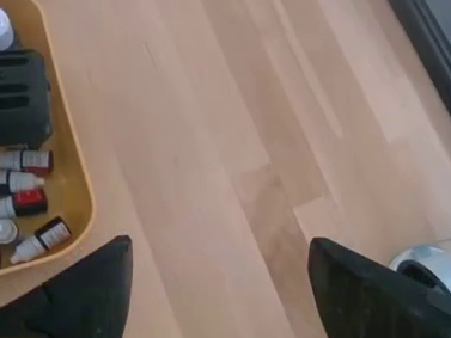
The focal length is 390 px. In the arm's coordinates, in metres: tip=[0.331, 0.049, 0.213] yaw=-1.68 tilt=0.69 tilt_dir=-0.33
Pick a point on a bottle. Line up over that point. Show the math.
Bottle: at (50, 235)
Going straight down, the gripper lands at: (154, 300)
Offset right in the picture ≈ -0.084 m
Offset up in the picture ≈ 0.046 m
Picture right, in the arm's axes = (cos(yaw), sin(yaw)) = (cos(-1.68), sin(-1.68)) = (-0.109, -0.994)
Picture up, in the arm's axes = (-sin(yaw), cos(yaw)) = (0.994, -0.109)
Move = offset right × picture right + offset up × picture up = -0.084 × (-0.109, -0.994) + 0.046 × (0.994, -0.109) = (0.055, 0.078) m
Goal = tip + move = (0.331, 0.049) + (0.055, 0.078) = (0.386, 0.127) m
Length of the move = √(0.055² + 0.078²) = 0.095 m
Already lined up (within 0.02 m)? 0.095 ≥ 0.02, so no
